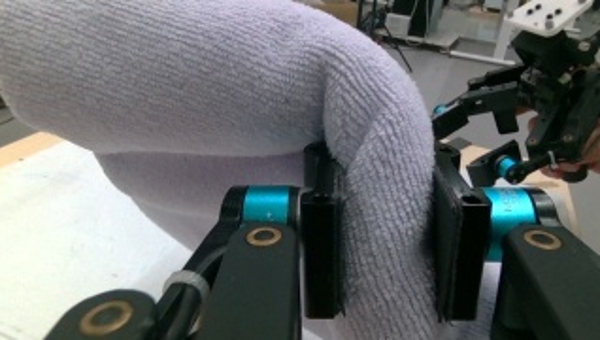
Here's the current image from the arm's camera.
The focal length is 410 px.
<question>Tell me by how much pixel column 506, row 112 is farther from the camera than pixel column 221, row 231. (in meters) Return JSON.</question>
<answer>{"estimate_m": 0.248}</answer>
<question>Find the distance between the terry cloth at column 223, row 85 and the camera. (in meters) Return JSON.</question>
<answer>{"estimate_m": 0.091}</answer>
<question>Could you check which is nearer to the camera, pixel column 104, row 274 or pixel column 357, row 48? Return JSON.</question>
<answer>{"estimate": "pixel column 357, row 48"}</answer>
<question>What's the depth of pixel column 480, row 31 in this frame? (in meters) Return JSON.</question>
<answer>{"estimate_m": 3.708}</answer>
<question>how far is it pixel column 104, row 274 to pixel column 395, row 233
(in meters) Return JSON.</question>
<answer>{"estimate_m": 0.267}</answer>
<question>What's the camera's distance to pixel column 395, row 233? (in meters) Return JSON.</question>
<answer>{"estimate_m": 0.083}</answer>
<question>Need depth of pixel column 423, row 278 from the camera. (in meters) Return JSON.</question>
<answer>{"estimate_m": 0.084}</answer>
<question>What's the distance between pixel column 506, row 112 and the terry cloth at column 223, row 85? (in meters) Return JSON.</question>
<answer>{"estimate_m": 0.304}</answer>
